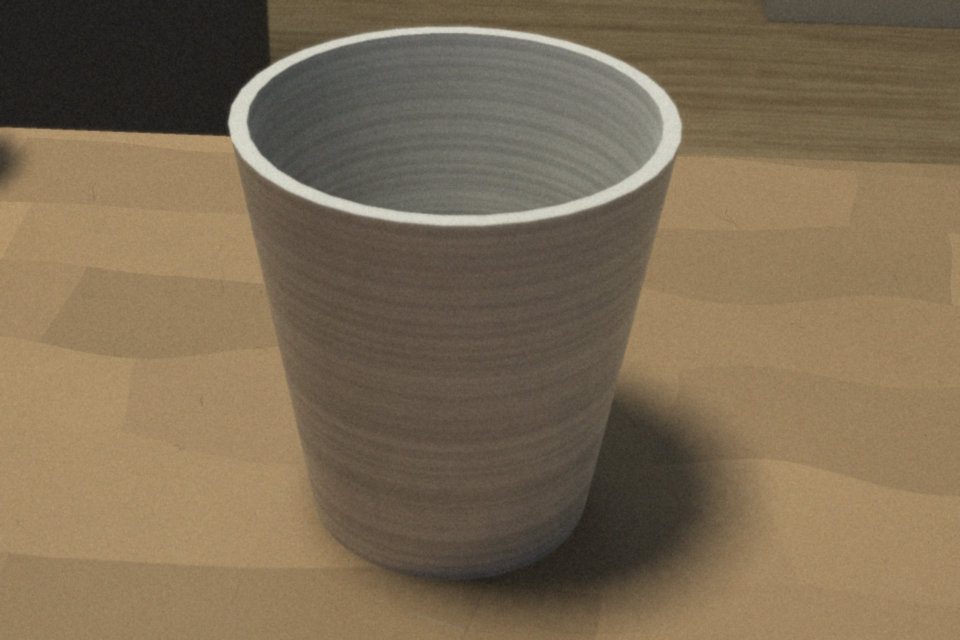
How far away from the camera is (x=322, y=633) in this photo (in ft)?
0.927

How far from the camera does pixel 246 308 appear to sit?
370mm

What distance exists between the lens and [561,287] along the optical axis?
255 millimetres

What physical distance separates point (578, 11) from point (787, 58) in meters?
0.369

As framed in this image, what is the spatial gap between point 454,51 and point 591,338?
0.069m

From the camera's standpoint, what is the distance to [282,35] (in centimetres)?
260.2

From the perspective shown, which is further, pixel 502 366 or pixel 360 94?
pixel 360 94

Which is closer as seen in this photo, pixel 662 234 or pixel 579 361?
pixel 579 361

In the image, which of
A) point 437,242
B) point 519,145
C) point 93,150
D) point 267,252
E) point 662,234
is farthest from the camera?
point 93,150

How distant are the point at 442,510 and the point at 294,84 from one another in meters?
0.081

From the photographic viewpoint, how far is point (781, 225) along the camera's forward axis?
1.341 feet

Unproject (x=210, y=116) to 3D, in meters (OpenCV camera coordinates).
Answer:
(-0.253, -0.191, 1.515)

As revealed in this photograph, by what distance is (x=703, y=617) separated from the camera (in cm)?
28.8

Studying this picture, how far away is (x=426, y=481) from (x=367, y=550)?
0.084 ft

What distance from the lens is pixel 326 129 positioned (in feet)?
0.983

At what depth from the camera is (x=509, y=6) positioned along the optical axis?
8.950 feet

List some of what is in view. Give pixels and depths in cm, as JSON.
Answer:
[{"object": "cup", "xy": [452, 315], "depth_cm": 25.3}]

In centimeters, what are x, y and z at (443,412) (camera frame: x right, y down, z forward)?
(-0.6, 1.5, 26.7)
